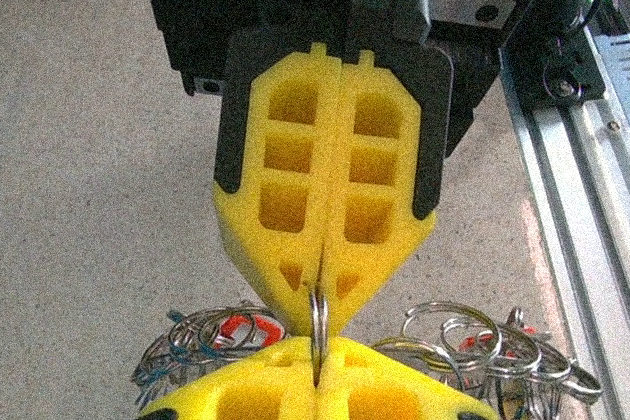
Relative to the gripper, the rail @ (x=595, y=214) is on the right.
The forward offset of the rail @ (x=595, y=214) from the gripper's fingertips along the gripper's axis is 24.0 cm.
